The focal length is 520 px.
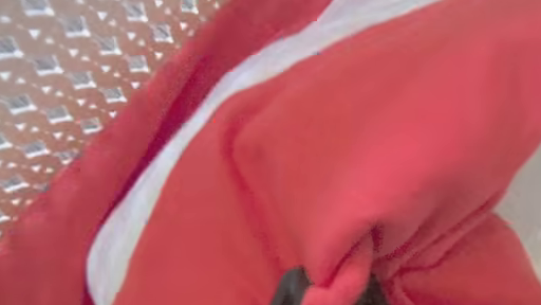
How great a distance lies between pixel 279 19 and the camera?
0.541 ft

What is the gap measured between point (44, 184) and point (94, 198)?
17 mm

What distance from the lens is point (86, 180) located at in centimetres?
16.0

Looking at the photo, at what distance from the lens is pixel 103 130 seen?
166 millimetres

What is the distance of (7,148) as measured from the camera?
0.147 m

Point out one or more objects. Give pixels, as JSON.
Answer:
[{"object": "clothing", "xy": [413, 117]}]

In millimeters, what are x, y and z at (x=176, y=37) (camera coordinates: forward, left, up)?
(162, 27, 33)

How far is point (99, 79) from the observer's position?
15.5 centimetres

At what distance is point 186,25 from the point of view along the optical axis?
161mm

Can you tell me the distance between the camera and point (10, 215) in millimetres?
164

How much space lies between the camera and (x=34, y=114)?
145 millimetres

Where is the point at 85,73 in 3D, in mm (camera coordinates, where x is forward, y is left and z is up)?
(148, 48, 20)
